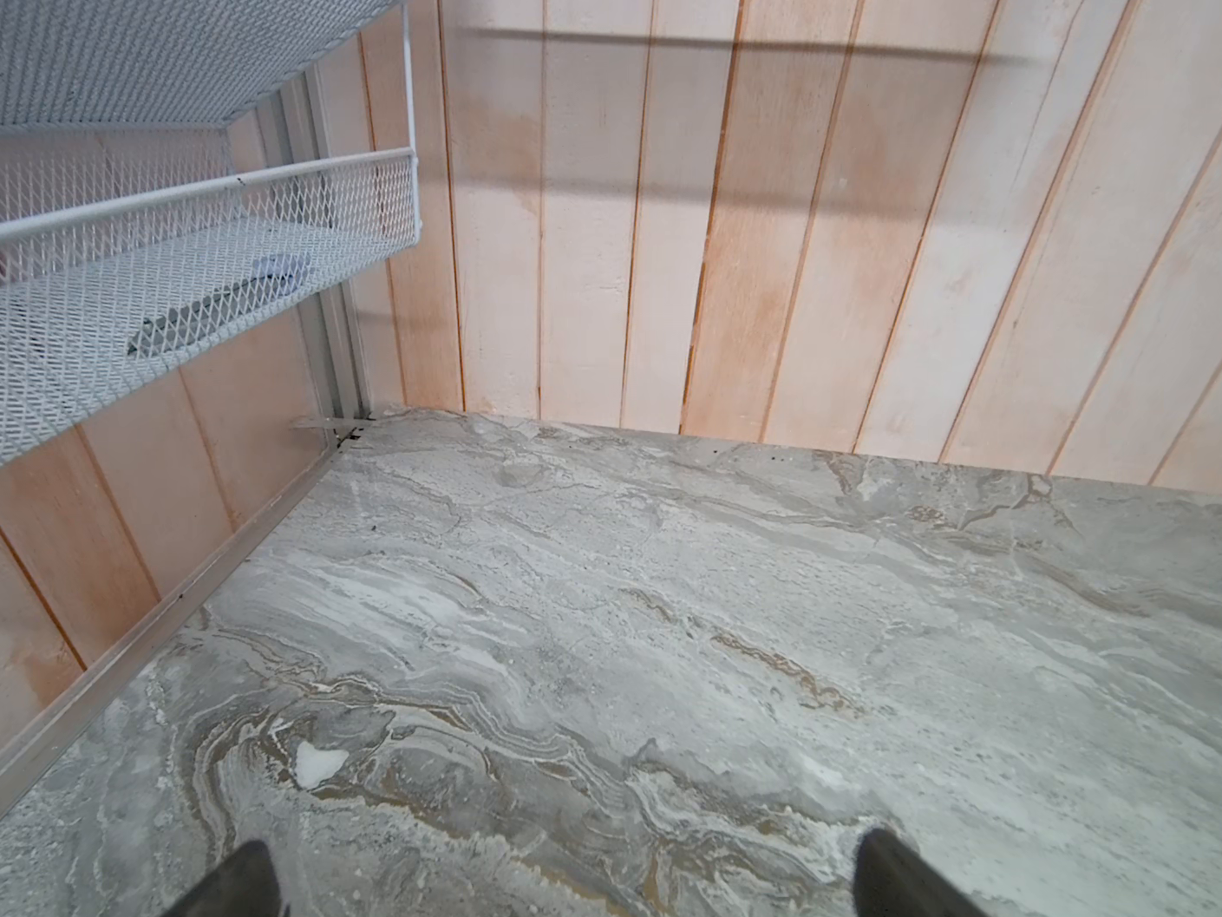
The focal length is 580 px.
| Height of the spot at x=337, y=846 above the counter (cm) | 0 |
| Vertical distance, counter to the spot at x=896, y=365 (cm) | 6 |
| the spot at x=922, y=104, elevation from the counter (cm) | 20 |
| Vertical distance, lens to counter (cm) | 21 |
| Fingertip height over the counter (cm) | 11 |
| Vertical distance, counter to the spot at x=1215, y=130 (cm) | 19 |
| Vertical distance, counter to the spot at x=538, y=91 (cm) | 20 |
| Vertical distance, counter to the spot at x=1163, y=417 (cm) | 4 |
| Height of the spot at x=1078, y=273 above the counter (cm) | 12 |
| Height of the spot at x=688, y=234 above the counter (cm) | 13 |
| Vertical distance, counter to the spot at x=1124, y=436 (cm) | 2 |
